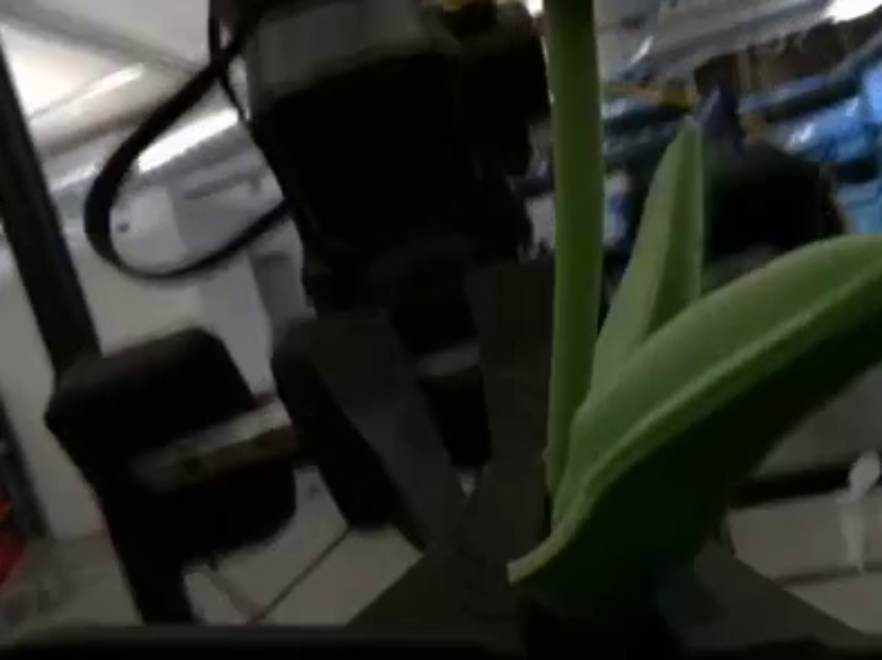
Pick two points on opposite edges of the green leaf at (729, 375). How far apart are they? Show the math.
Physical size ≈ 1.3 cm
Edges: (674, 321), (787, 433)
Apparent size = √((787 − 674)² + (433 − 321)²) = 159 px
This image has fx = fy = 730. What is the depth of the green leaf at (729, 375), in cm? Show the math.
Distance from the camera = focal length × physical size / apparent size = 730 × 1.3 / 159 = 6.0 cm
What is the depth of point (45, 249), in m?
0.566
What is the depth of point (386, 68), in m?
0.164
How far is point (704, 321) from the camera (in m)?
0.064
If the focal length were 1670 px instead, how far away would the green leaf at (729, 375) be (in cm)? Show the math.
Distance from the camera = focal length × physical size / apparent size = 1670 × 1.3 / 159 = 13.7 cm
